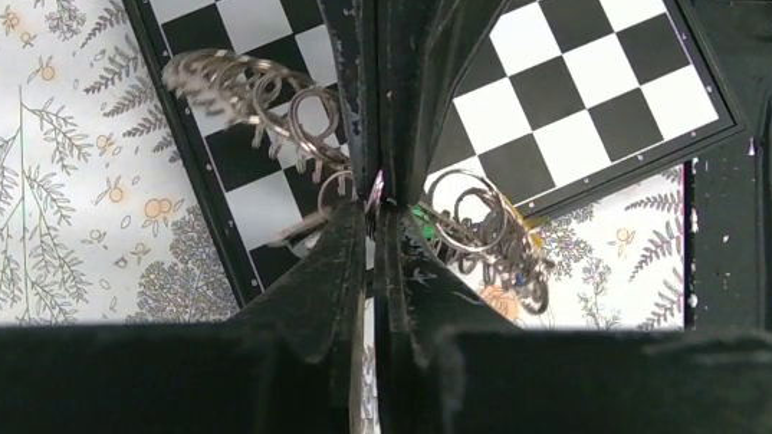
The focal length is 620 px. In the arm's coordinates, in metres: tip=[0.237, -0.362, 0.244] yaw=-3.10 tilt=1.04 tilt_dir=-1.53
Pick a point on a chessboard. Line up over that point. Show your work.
Chessboard: pixel (590, 105)
Going straight down, the gripper lands at: (379, 236)
Gap right in the picture ≈ 0.124 m
Gap up in the picture ≈ 0.076 m
Picture right, in the arm's axes = (cos(yaw), sin(yaw)) = (cos(-3.10), sin(-3.10)) = (-0.999, -0.042)
Picture up, in the arm's axes = (-sin(yaw), cos(yaw)) = (0.042, -0.999)
Move = gap right × picture right + gap up × picture up = 0.124 × (-0.999, -0.042) + 0.076 × (0.042, -0.999) = (-0.121, -0.081) m
Goal = tip + move = (0.237, -0.362) + (-0.121, -0.081) = (0.116, -0.443) m
Length of the move = √((-0.121)² + (-0.081)²) = 0.146 m
Lined up already (within 0.02 m)? 0.146 ≥ 0.02, so no
